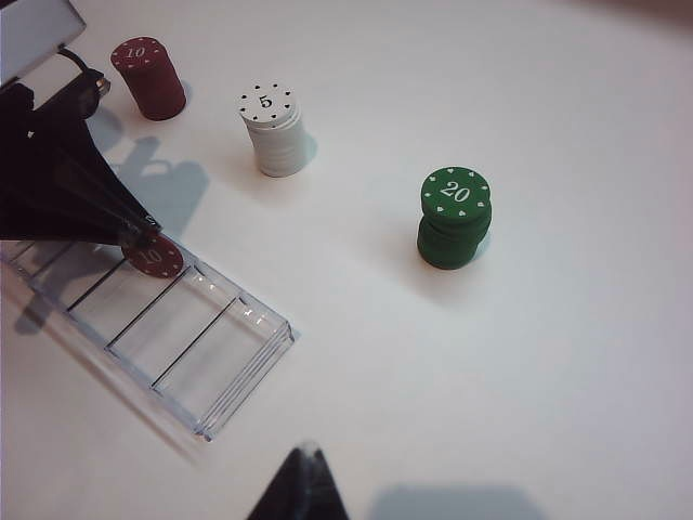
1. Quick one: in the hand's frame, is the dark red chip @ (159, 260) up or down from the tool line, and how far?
Move 0.083 meters down.
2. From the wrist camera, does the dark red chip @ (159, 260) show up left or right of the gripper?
The dark red chip @ (159, 260)? left.
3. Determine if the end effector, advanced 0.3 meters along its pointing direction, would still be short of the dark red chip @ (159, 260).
No.
